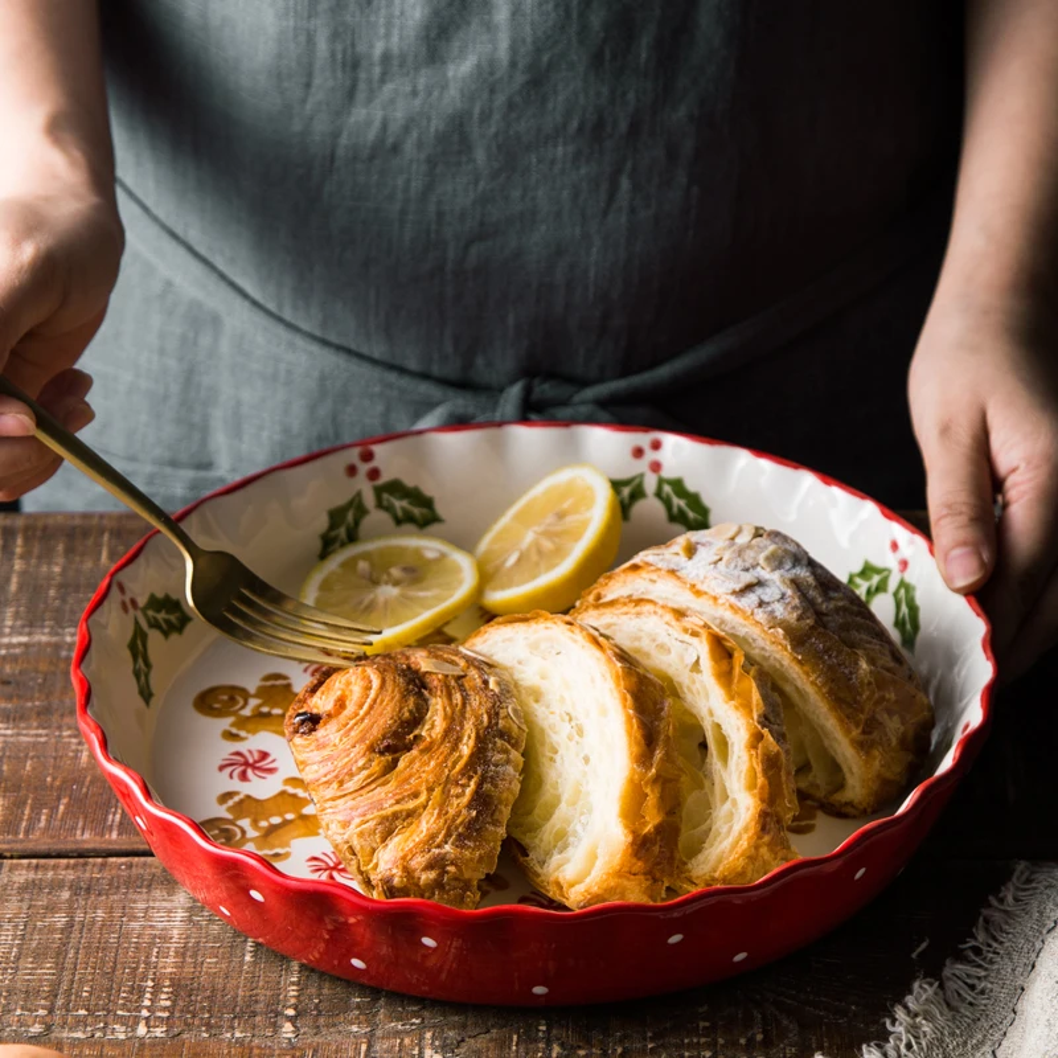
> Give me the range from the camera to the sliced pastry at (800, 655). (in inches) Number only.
21.4
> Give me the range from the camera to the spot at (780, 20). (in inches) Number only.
25.8
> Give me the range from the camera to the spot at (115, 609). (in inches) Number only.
23.5
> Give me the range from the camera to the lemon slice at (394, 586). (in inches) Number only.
25.0
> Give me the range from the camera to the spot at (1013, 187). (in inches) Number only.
25.7
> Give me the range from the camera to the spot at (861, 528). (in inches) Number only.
25.1
